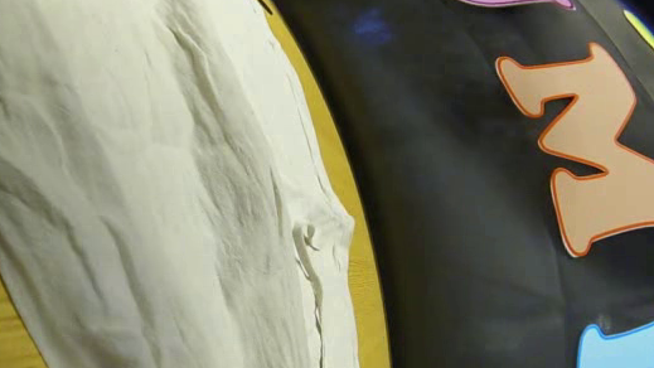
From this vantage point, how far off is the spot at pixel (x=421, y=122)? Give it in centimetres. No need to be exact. The spot at pixel (x=421, y=122) sits about 71 cm away.
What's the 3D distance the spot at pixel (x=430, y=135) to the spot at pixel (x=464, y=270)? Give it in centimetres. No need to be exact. 25 cm or so.
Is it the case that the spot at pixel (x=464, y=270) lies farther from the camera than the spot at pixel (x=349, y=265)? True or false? True
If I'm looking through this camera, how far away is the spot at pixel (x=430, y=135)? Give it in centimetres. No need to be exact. Close to 70 cm.
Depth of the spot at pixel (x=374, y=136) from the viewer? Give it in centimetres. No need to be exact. It's 74 cm away.
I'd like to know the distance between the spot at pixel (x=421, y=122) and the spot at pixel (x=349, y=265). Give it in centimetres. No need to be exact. My estimate is 36 cm.
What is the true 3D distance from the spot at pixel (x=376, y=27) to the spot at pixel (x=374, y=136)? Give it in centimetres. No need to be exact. 24 cm or so.
